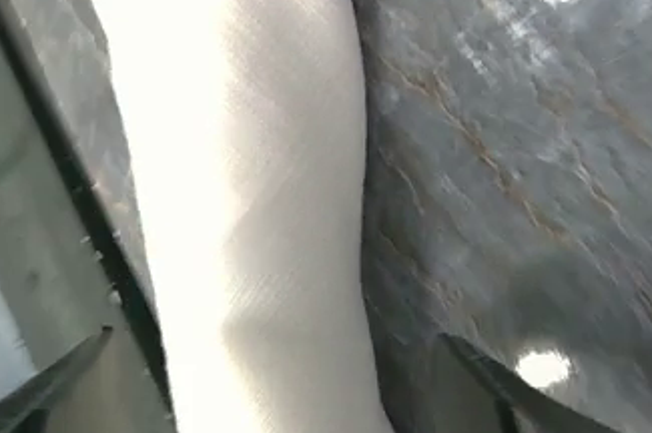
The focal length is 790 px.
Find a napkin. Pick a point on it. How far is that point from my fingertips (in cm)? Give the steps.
Where the fingertips would meet: pixel (274, 354), depth ≈ 14.9 cm
Napkin: pixel (269, 223), depth ≈ 15.9 cm
Forward = object depth - fingertip depth = 15.9 - 14.9 = 1.0 cm
Right of the fingertips ≈ -0.1 cm
Down from the fingertips ≈ -2.5 cm
Total distance = sqrt(forward^2 + right^2 + down^2) = sqrt(1.0^2 + (-0.1)^2 + (-2.5)^2) = 2.7 cm
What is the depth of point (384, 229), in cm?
17.6
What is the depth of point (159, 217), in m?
0.168
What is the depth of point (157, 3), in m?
0.156
